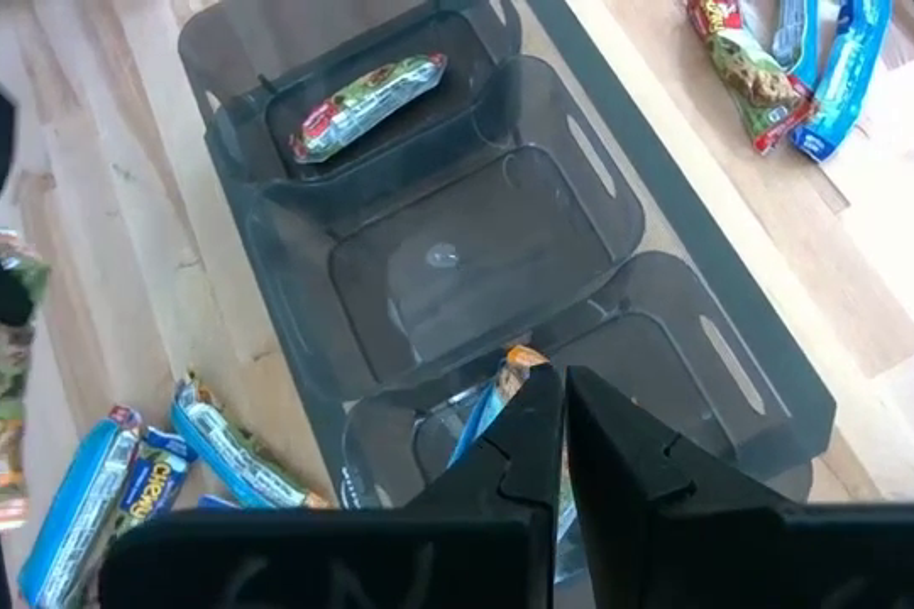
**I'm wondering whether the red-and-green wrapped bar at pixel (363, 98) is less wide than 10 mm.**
No.

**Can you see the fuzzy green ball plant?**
No.

